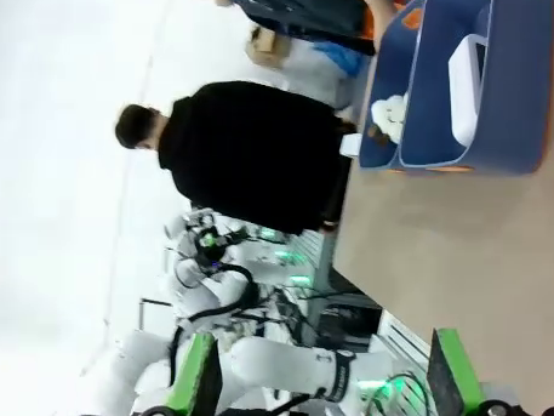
What's the length of the vector from the spot at pixel (289, 67) to the spot at pixel (492, 203)? In millimetres, please.
Answer: 5642 millimetres
what is distance of the spot at pixel (492, 203) to the camera
In millimetres, please.
Answer: 493 millimetres
The spot at pixel (427, 285) closer than 400 millimetres to the lens? Yes or no?
Answer: no
Range to the spot at pixel (289, 67)? In millimetres, please.
Answer: 5796 millimetres
